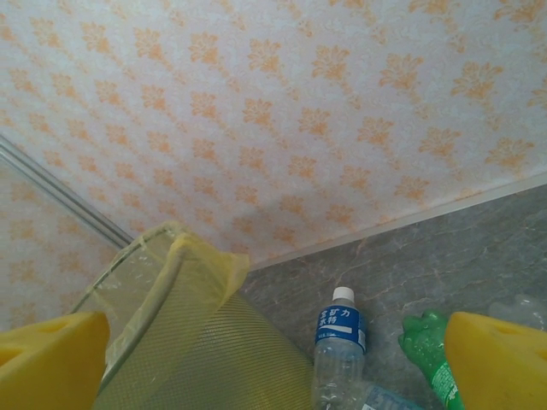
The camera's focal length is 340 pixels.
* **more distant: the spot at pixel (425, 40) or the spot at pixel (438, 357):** the spot at pixel (425, 40)
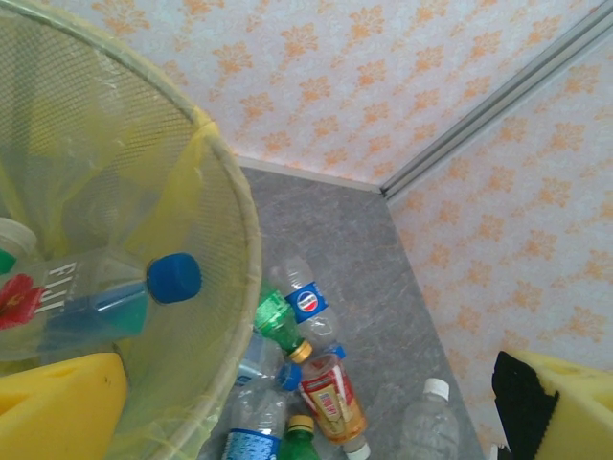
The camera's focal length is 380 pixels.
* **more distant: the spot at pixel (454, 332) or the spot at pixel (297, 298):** the spot at pixel (454, 332)
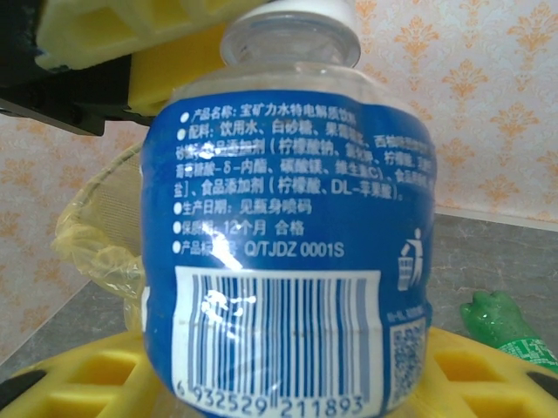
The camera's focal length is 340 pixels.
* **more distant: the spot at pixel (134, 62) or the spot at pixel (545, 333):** the spot at pixel (545, 333)
